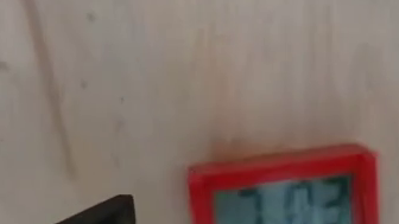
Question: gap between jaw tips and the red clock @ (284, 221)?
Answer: approximately 0.3 in

